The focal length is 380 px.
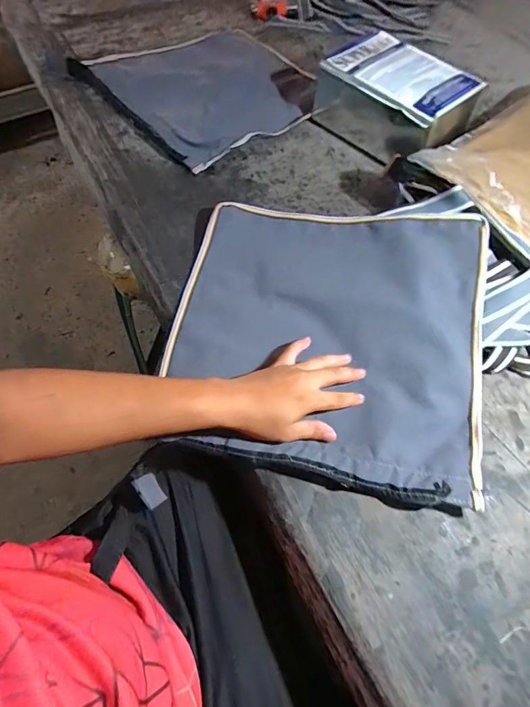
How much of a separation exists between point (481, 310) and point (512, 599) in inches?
12.14

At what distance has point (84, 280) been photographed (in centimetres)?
154.8

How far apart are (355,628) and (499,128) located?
726 millimetres

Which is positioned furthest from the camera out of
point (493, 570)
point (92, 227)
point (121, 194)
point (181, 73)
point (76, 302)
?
point (92, 227)

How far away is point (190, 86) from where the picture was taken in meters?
0.737

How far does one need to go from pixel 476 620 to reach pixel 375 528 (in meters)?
0.113

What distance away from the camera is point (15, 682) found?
211mm

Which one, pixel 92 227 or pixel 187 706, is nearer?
pixel 187 706

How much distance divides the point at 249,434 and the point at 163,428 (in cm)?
8.9

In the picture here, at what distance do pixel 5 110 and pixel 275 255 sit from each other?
2058 mm

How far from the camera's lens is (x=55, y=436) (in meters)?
0.329

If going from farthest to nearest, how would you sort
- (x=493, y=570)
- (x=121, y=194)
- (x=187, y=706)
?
1. (x=121, y=194)
2. (x=493, y=570)
3. (x=187, y=706)

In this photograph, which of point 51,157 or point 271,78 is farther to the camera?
point 51,157

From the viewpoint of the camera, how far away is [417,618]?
34.9 cm

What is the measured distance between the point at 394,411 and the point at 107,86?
820mm

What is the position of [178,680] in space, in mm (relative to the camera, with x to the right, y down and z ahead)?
(-73, 276, 321)

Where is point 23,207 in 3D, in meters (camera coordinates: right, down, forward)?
(-1.125, -0.678, 1.770)

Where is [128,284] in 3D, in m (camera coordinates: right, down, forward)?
(-0.301, -0.152, 0.835)

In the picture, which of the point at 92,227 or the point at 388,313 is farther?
the point at 92,227

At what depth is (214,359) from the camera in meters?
0.476

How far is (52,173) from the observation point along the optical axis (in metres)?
1.831

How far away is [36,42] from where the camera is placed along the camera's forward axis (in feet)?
2.693

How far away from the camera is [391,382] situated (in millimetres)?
445
